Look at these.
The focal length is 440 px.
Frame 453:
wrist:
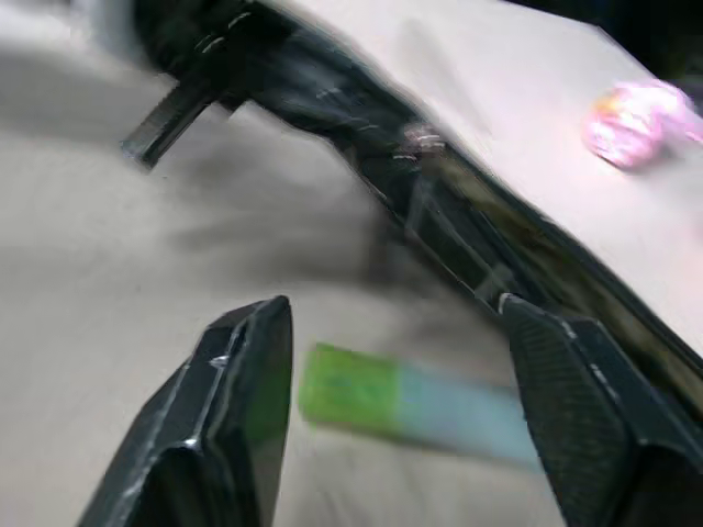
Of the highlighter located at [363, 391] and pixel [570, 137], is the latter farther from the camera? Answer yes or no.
Yes
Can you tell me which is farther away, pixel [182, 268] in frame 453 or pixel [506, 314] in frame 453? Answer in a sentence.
Between pixel [182, 268] in frame 453 and pixel [506, 314] in frame 453, the one lying at greater depth is pixel [182, 268] in frame 453.
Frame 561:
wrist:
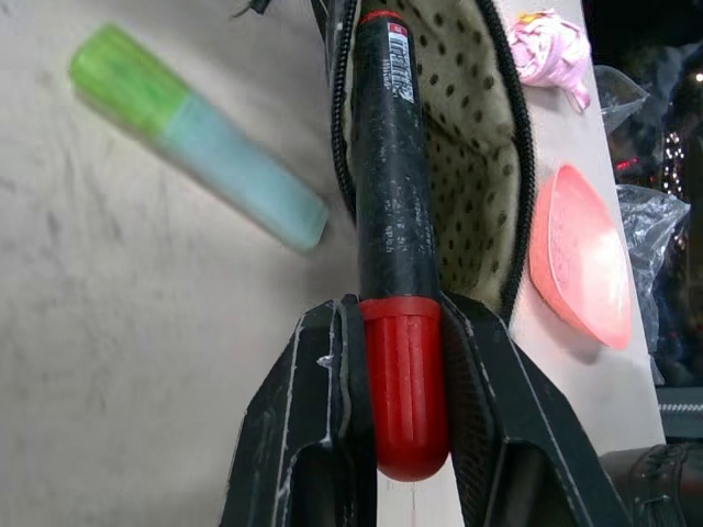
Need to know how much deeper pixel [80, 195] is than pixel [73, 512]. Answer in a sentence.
Pixel [80, 195] is farther from the camera than pixel [73, 512] by 0.9 in.
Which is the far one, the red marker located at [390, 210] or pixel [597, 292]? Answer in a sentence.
Out of the red marker located at [390, 210] and pixel [597, 292], the one further from the camera is pixel [597, 292].
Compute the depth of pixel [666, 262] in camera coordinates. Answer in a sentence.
Pixel [666, 262] has a depth from the camera of 31.7 in.
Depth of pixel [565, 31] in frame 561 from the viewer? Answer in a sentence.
From the lens, pixel [565, 31] in frame 561 is about 14.6 in away.
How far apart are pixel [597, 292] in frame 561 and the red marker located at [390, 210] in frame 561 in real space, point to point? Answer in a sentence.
A string stretched from pixel [597, 292] in frame 561 to the red marker located at [390, 210] in frame 561 would measure 14.3 in.
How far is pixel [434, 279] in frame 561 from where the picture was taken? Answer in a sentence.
By my estimate, pixel [434, 279] in frame 561 is 3.7 in from the camera.
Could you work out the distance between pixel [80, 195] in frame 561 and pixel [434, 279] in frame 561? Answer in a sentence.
Pixel [80, 195] in frame 561 and pixel [434, 279] in frame 561 are 4.9 in apart.
